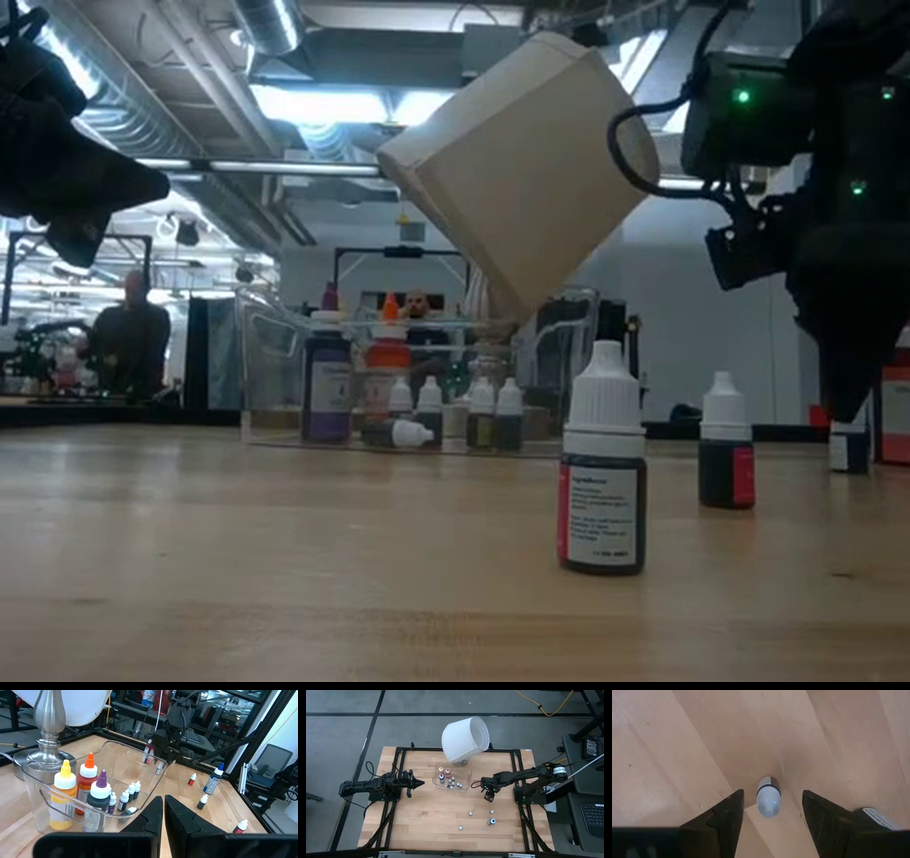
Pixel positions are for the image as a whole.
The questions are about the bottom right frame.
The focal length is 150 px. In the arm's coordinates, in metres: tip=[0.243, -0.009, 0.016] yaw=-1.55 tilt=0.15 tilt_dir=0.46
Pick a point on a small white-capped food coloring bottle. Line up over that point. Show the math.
Small white-capped food coloring bottle: pixel (768, 800)
Where the gripper would land: (775, 800)
Offset right in the image ≈ -0.005 m
Offset up in the image ≈ -0.001 m
Image right, in the arm's axes = (cos(yaw), sin(yaw)) = (cos(-1.55), sin(-1.55)) = (0.021, -1.000)
Image up, in the arm's axes = (-sin(yaw), cos(yaw)) = (1.000, 0.021)
Move = offset right * image right + offset up * image up = -0.005 * (0.021, -1.000) + (-0.001) * (1.000, 0.021) = (-0.001, 0.005) m
Goal = tip + move = (0.243, -0.009) + (-0.001, 0.005) = (0.242, -0.004) m
Length of the move = sqrt((-0.001)^2 + 0.005^2) = 0.005 m
Lined up before the move (within 0.02 m)? 0.005 < 0.02, so yes
